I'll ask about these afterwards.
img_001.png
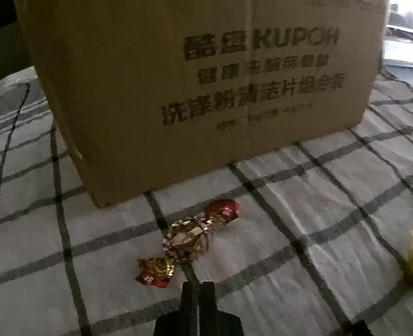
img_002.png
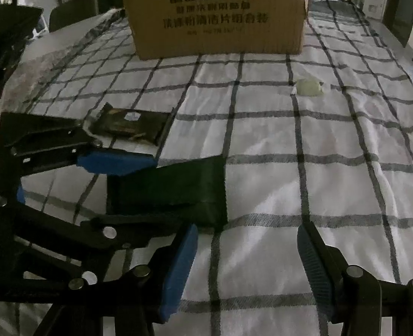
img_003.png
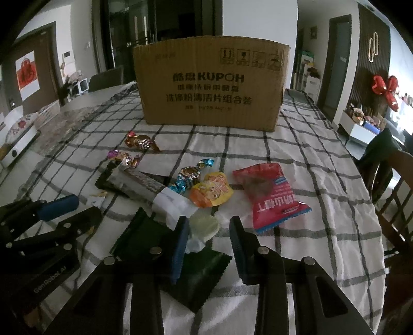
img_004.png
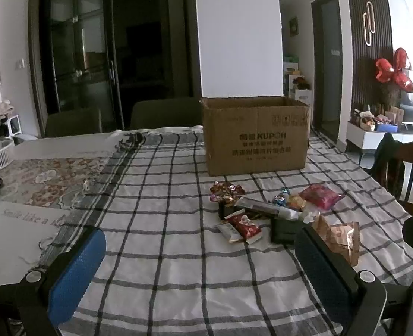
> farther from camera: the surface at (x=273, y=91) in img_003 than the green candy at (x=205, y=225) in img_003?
yes
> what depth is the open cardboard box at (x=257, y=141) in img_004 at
47.5cm
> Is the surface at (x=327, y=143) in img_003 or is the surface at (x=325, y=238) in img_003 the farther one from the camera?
the surface at (x=327, y=143) in img_003
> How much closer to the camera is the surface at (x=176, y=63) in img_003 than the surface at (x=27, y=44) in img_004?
122.0cm
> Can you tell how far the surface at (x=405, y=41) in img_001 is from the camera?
202.1cm
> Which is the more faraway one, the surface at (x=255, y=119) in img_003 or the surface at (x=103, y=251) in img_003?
the surface at (x=255, y=119) in img_003
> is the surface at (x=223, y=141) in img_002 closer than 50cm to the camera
yes
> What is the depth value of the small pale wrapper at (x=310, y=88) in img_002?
21.7cm
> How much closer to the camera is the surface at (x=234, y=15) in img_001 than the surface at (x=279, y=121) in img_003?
15.5cm
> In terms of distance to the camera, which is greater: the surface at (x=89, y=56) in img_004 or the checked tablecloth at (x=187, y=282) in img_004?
the surface at (x=89, y=56) in img_004
